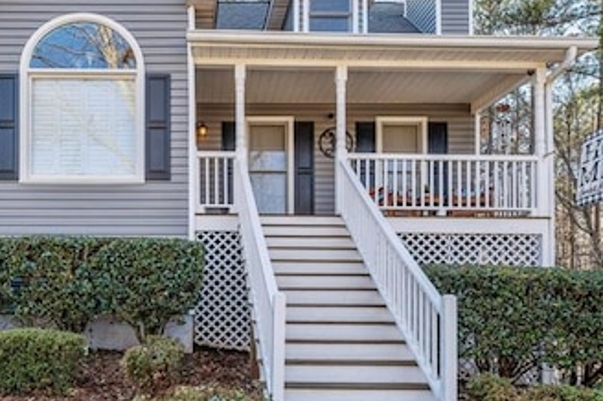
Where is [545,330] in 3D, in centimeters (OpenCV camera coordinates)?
(241, 128, 682)

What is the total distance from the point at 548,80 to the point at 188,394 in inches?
290

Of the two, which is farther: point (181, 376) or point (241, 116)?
point (241, 116)

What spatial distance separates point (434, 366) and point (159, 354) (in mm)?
2567

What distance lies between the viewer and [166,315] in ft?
24.9

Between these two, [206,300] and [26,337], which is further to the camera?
[206,300]

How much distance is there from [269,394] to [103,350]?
11.3ft

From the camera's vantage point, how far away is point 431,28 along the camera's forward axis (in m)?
11.6

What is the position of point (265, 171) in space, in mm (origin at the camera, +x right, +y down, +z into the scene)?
(-680, -528, 11554)

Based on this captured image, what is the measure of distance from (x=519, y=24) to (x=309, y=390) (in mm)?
14083

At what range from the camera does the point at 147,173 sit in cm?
826

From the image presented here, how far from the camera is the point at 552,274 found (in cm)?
694

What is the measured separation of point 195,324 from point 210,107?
435 centimetres

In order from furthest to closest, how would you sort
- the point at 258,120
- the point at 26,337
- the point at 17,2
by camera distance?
the point at 258,120 → the point at 17,2 → the point at 26,337

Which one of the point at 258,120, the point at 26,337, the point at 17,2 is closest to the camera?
the point at 26,337

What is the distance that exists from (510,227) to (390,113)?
3.42 meters

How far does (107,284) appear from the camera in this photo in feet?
24.0

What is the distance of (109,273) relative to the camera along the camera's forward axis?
7.34 metres

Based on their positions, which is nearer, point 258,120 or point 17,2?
point 17,2

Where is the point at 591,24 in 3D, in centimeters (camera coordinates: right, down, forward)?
(705, -436, 1631)

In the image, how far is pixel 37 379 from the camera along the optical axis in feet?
19.8

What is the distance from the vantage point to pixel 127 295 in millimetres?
7366

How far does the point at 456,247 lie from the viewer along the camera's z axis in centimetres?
918
